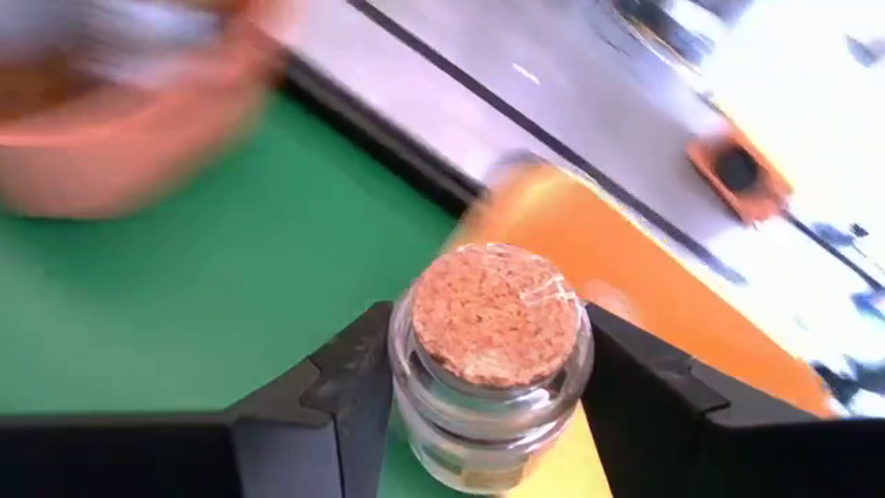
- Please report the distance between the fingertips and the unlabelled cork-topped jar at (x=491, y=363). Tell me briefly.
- I estimate 3.2 cm.
